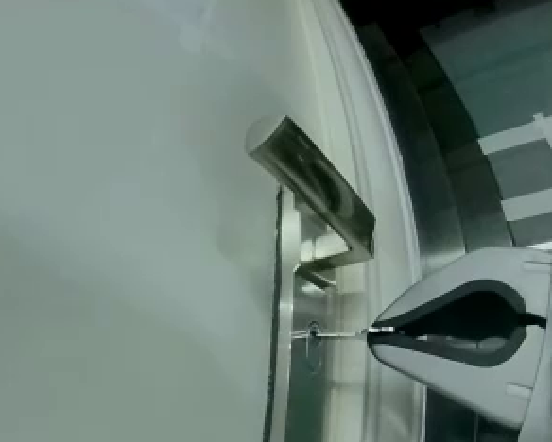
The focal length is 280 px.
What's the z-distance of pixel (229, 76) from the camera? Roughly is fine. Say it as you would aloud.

Twenty-six centimetres

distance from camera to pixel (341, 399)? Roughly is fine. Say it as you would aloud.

Twenty-one centimetres

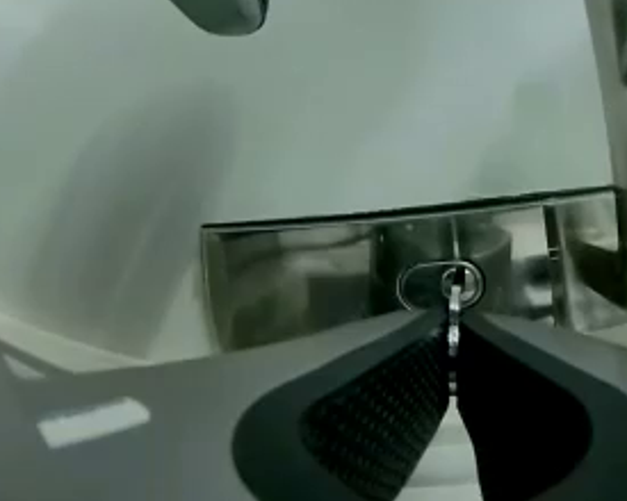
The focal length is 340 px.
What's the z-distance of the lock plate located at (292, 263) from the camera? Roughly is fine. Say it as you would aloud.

Eighteen centimetres

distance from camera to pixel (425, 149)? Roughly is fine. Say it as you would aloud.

Fifteen centimetres

